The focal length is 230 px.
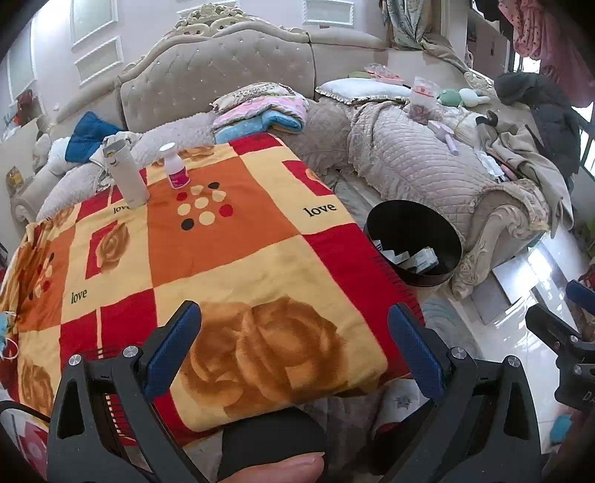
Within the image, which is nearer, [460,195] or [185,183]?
[185,183]

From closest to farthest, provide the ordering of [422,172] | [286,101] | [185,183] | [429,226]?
[429,226], [185,183], [422,172], [286,101]

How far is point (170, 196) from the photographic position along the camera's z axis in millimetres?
464

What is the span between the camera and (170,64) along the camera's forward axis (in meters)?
1.022

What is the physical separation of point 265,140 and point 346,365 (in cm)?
60.8

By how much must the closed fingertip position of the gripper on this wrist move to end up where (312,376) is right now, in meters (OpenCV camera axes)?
(0.021, 0.115, 0.094)

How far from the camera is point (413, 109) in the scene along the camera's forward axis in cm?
101.0

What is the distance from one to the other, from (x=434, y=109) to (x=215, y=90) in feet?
4.572

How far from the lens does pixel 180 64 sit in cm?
104.4

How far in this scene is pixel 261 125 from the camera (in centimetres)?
100.6

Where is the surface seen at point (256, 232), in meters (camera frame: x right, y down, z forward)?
(-0.062, -0.018, 0.370)

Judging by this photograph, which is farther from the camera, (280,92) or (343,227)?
(280,92)

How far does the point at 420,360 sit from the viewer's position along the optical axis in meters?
0.073

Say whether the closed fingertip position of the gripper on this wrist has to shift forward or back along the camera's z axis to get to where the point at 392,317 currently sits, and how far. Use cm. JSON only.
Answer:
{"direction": "back", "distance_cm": 2.5}

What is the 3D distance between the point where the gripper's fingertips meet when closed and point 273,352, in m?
0.148

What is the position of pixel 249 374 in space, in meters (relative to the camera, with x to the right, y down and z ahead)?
(-0.052, 0.150, 0.228)

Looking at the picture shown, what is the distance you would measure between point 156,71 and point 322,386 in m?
1.847

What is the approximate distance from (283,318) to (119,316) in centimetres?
26.4

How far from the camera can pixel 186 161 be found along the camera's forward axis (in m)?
0.568

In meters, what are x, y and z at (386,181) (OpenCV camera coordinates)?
(0.458, -0.307, 1.052)

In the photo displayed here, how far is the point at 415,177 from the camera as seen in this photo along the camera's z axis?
2.748ft

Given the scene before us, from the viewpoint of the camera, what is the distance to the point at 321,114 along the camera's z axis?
44.67 inches

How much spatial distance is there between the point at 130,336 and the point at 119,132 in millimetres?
1495

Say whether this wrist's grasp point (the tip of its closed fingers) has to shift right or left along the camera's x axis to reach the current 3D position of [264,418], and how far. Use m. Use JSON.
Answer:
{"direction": "left", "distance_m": 0.034}

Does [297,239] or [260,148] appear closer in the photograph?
[297,239]

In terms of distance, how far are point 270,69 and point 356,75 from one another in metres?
0.690

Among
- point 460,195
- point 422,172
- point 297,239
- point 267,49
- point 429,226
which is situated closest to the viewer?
point 297,239
